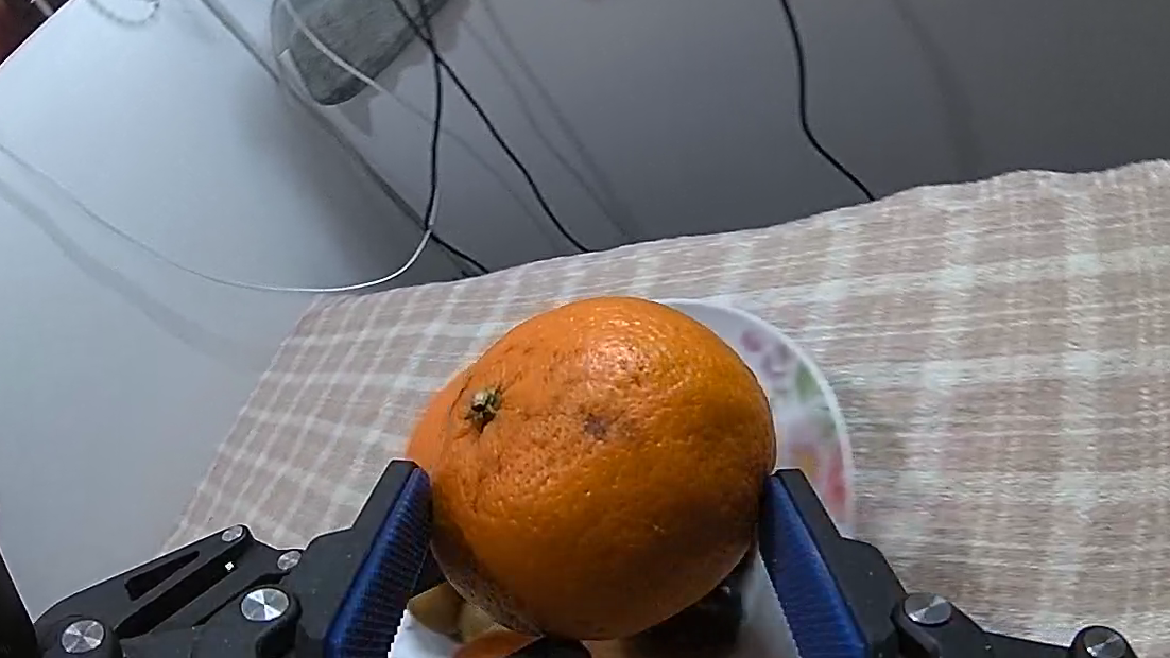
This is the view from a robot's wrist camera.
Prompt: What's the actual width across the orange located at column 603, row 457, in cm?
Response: Around 6.8 cm

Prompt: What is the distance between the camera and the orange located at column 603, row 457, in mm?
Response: Around 103 mm

